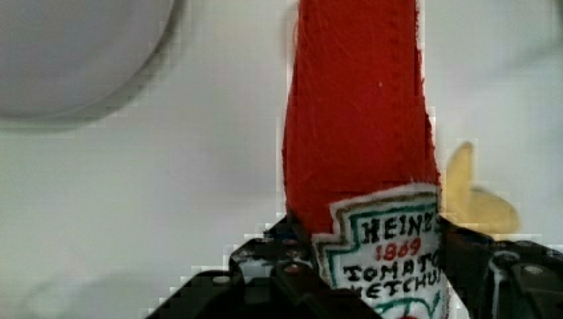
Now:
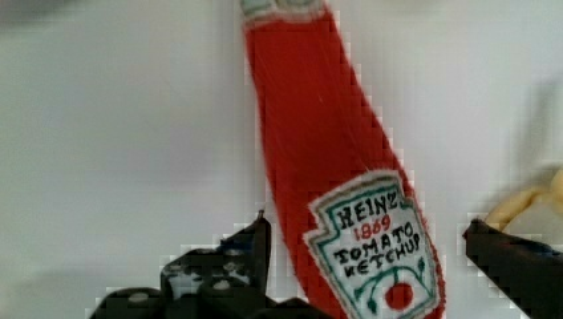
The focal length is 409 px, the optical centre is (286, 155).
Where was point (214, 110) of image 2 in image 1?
[269, 91]
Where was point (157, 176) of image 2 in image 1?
[237, 133]
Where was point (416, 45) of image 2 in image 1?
hidden
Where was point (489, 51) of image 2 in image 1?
[439, 41]
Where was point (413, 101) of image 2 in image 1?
hidden
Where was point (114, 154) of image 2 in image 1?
[210, 122]
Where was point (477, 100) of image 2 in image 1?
[433, 73]
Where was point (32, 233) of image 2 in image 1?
[162, 174]
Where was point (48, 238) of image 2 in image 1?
[173, 176]
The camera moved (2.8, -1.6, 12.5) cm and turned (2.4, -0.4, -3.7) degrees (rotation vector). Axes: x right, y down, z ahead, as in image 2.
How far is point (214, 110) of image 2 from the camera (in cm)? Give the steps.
Match in image 1: (269, 91)
Lens distortion: small
Corrected for the turn = (269, 91) rotated by (-2.4, 0.4, 3.7) degrees = (276, 108)
Parallax in x = 276 − 214 = 62 px
Pixels from centre = 276 − 286 = -10 px
Depth = (focal length × move right − pixels from centre × move ahead) / parallax = (409 × 2.8 − (-10) × 12.5) / 62 = (1145.2 − (-125)) / 62 = 1270.2 / 62 = 20.5 cm
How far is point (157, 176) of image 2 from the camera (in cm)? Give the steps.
Match in image 1: (237, 133)
Lens distortion: small
Corrected for the turn = (237, 133) rotated by (-2.4, 0.4, 3.7) degrees = (241, 147)
Parallax in x = 241 − 157 = 84 px
Pixels from centre = 241 − 286 = -45 px
Depth = (focal length × move right − pixels from centre × move ahead) / parallax = (409 × 2.8 − (-45) × 12.5) / 84 = (1145.2 − (-562.5)) / 84 = 1707.7 / 84 = 20.3 cm
